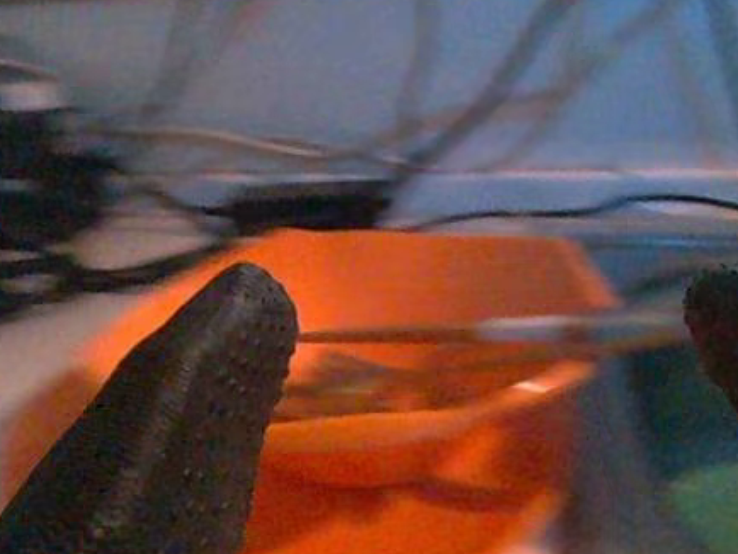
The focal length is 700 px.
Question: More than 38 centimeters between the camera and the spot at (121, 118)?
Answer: yes

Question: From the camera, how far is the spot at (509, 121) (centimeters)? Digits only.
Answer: 55.0

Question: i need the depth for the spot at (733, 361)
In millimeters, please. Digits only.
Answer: 91

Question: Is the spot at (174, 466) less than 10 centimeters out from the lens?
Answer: yes

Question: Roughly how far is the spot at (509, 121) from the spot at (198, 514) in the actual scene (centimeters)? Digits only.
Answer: 51.7

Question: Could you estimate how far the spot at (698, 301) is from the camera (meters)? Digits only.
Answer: 0.100

